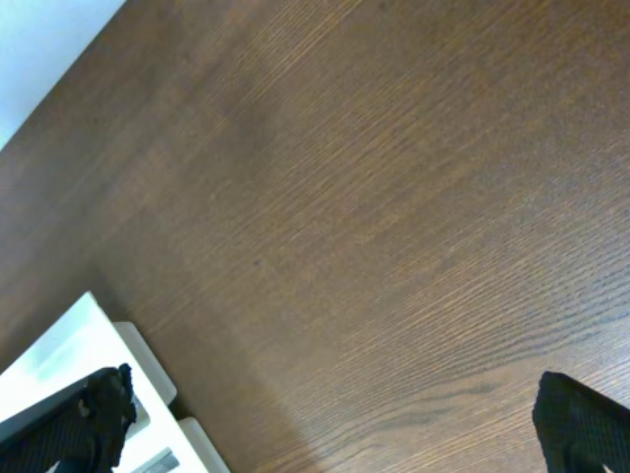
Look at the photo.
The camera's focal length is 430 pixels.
> Is the spot at pixel [528, 397] or is the spot at pixel [53, 410] the farther one from the camera? Tell me briefly.
The farther one is the spot at pixel [528, 397].
> How much distance separates the camera from the spot at pixel [550, 172]? Tell me briefly.
It's 26.5 cm away.
> Checking: how far is the spot at pixel [386, 213] from my camera right now? Tell me briefly.
Roughly 30.4 cm.
> Please tell me the depth of the spot at pixel [331, 214] as seen from the camera. Tell me briefly.
Close to 31.9 cm.
> how far away is the spot at pixel [141, 369] from the camera in this shot
Tell me briefly.
It's roughly 33.3 cm from the lens.
